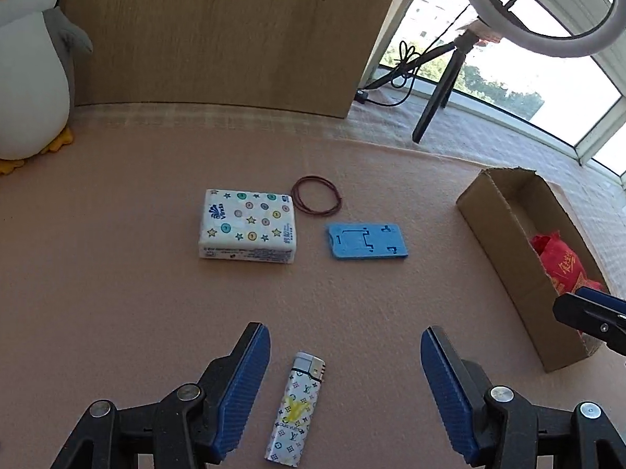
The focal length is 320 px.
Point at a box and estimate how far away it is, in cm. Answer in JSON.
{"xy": [243, 224], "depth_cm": 23.4}
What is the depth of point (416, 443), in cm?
21.5
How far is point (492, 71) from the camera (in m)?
0.585
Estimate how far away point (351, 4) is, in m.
0.295
